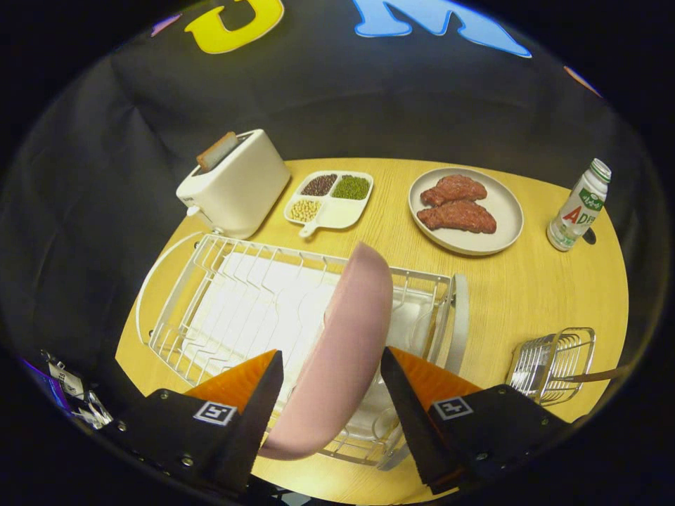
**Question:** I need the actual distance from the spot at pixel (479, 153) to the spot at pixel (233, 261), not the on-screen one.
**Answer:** About 58.7 cm

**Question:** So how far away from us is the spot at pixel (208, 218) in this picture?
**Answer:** About 38.6 cm

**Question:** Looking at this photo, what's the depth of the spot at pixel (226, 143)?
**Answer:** About 37.5 cm

